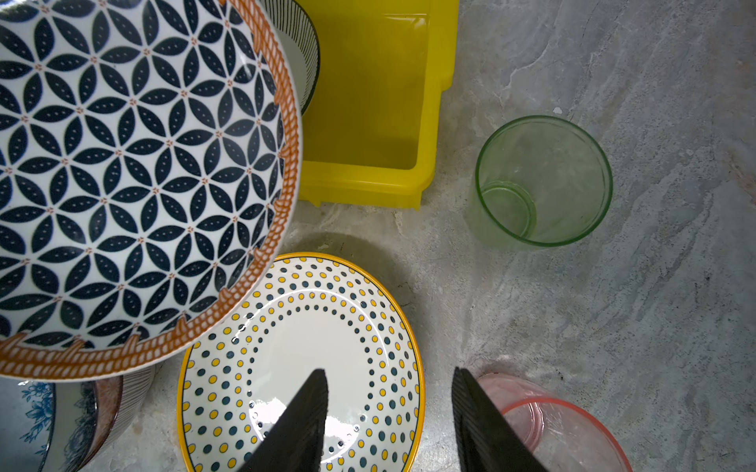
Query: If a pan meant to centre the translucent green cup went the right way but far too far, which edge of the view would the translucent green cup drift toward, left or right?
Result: left
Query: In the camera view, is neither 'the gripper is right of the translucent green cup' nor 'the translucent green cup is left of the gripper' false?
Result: no
